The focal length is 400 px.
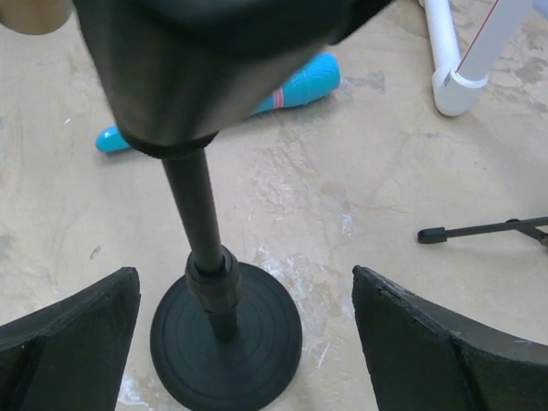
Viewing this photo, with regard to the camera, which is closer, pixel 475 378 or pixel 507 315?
pixel 475 378

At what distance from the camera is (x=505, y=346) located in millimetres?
76

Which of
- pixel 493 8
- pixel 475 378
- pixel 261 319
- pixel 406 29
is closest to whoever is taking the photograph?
pixel 475 378

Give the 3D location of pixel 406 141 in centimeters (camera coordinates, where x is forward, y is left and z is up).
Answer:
(39.4, -12.7, 6.1)

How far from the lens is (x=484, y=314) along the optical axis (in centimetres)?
31.7

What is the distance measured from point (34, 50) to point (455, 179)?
1.499 feet

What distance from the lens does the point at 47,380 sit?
77mm

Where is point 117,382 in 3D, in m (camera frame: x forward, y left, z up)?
(0.120, 0.048, -0.054)

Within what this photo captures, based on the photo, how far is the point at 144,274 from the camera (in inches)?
12.34

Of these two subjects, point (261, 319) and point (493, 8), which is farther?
point (493, 8)

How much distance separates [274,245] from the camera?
33.3 cm

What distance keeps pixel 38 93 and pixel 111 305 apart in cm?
37.3

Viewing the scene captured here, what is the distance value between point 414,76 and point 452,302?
24.4 centimetres

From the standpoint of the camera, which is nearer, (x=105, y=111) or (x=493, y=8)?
(x=493, y=8)

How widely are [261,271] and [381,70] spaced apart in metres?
0.266

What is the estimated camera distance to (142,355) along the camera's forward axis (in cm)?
28.5

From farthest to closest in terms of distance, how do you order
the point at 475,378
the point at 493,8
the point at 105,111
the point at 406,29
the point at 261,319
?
the point at 406,29
the point at 105,111
the point at 493,8
the point at 261,319
the point at 475,378

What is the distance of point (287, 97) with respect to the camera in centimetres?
37.9

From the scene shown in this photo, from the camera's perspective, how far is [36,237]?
322 mm

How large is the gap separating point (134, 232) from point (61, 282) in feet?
0.222

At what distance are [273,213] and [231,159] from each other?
0.068 m

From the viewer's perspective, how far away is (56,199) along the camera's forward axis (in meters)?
0.340

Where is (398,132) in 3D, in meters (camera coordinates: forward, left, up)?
(0.400, -0.121, 0.071)
